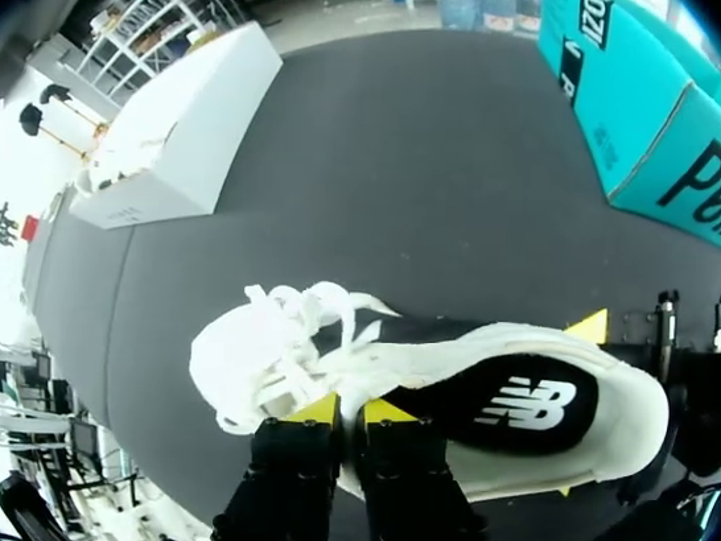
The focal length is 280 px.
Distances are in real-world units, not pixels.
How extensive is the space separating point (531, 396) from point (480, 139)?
0.217 meters

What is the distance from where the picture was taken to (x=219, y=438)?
8.12 inches

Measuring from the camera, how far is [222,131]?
10.58 inches

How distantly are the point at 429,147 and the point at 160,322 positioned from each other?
0.346 metres

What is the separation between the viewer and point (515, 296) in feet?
0.593

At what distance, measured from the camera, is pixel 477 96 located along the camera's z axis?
0.238 metres

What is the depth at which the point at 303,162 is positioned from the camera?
26.4 cm

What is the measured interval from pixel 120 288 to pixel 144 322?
0.108m

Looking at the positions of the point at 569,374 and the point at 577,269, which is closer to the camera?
the point at 569,374

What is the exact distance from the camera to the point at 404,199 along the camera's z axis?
0.224 m

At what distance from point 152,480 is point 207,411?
19.5 centimetres

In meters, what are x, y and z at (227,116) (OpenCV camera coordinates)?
(-0.157, -0.188, 0.272)

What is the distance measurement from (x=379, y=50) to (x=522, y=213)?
29.8 cm

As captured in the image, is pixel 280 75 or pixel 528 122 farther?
pixel 280 75

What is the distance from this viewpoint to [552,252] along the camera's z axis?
181 mm

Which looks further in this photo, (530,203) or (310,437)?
(530,203)

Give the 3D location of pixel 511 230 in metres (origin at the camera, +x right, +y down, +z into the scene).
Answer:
(0.118, -0.033, 0.194)

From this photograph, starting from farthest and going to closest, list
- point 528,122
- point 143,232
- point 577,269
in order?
1. point 143,232
2. point 528,122
3. point 577,269

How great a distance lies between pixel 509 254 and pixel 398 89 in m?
0.218

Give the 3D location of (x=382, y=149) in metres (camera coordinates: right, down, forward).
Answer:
(0.021, -0.114, 0.245)

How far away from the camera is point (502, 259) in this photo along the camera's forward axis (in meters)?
0.191

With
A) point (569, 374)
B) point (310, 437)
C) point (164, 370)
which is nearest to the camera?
point (310, 437)

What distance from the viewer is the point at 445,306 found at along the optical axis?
19.2 centimetres
